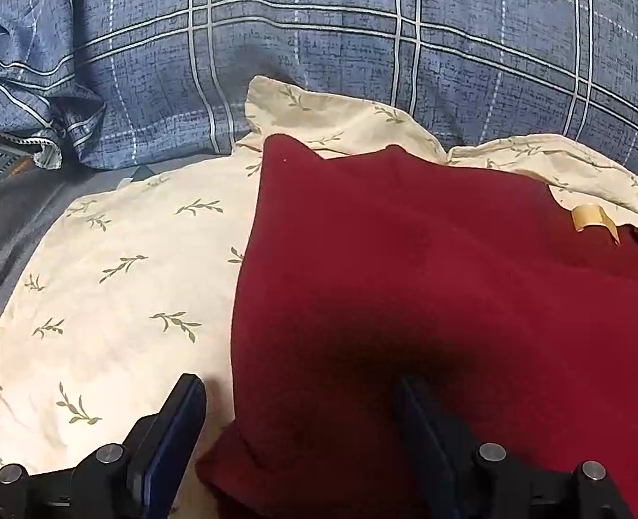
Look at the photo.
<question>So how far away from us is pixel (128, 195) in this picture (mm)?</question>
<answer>Depth: 224 millimeters.</answer>
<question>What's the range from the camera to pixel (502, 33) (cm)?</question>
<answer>Around 21.7 centimeters.</answer>
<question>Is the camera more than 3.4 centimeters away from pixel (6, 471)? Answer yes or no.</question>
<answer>Yes.</answer>
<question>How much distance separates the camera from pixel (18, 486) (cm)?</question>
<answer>Roughly 5.0 centimeters.</answer>
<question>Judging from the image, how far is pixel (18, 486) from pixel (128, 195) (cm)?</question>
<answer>The distance is about 20.6 centimeters.</answer>
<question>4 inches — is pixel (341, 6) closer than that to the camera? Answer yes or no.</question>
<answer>No.</answer>
